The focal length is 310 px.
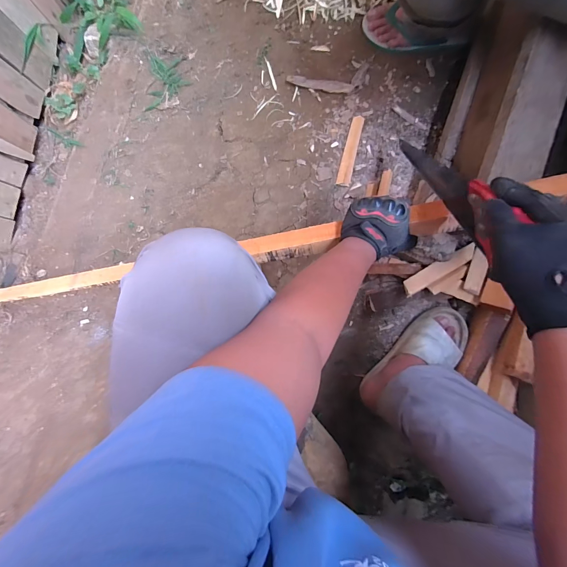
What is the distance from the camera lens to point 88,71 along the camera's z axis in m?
0.79

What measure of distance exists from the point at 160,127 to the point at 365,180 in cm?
56.4

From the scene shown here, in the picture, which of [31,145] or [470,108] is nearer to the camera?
[470,108]

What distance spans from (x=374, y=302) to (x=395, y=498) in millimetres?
442

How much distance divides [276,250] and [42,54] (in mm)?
848

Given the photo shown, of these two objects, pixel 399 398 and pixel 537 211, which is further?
pixel 399 398

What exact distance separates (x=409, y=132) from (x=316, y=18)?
1.260 ft

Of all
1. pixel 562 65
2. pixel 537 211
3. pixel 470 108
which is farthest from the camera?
pixel 470 108

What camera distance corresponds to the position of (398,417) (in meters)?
0.64

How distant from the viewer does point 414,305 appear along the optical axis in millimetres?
770

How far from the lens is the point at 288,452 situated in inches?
8.96

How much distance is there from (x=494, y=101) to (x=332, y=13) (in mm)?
458

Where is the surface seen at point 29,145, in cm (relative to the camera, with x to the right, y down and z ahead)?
(-69.4, -37.7, 77.4)

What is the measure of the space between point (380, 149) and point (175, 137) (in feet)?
1.77

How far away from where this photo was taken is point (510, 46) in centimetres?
66.5

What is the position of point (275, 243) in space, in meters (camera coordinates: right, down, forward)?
(-0.018, -0.079, 0.588)

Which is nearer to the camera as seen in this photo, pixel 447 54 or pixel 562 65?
pixel 562 65

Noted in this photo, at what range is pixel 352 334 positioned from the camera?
31.07 inches

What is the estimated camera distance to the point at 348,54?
787 mm

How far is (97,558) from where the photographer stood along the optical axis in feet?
0.38

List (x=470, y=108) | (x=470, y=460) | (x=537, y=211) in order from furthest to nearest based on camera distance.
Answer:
(x=470, y=108) > (x=470, y=460) > (x=537, y=211)

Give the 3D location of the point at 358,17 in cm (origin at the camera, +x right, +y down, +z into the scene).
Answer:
(18.9, -68.2, 76.2)

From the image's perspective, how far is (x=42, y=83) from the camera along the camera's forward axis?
76.7 cm
